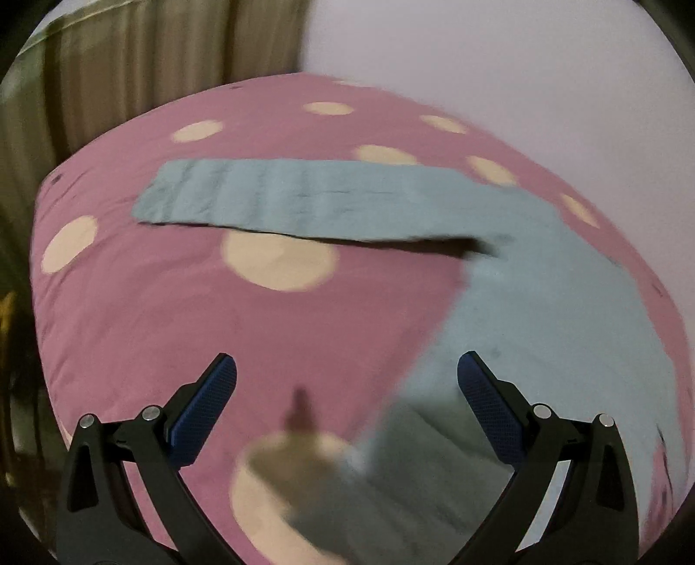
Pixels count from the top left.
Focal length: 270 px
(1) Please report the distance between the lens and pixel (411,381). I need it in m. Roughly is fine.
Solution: 0.17
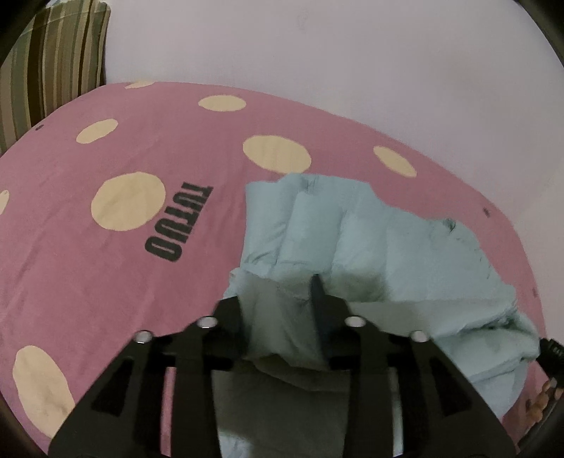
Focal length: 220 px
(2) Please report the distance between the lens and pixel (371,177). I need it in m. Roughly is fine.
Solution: 0.35
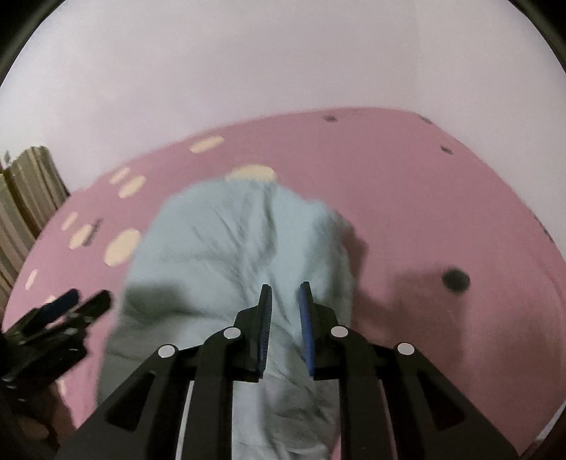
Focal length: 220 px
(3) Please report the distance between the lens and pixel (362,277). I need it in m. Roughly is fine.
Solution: 0.22
